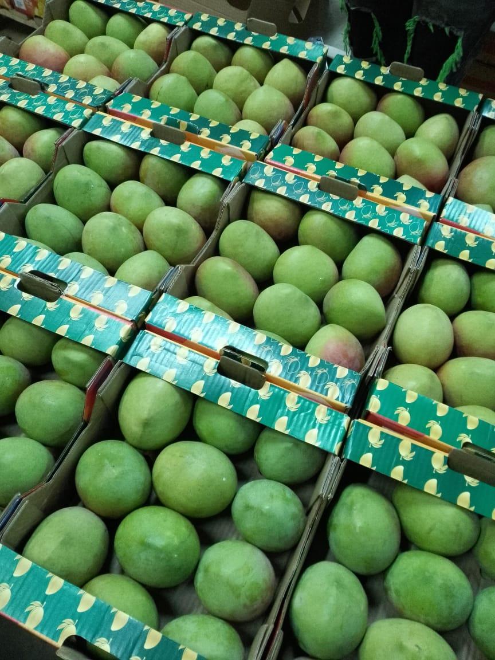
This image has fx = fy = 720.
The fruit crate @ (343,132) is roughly 31 cm across.
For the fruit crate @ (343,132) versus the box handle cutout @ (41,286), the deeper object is the fruit crate.
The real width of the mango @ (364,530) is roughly 9 cm.
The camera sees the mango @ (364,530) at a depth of 84 cm.
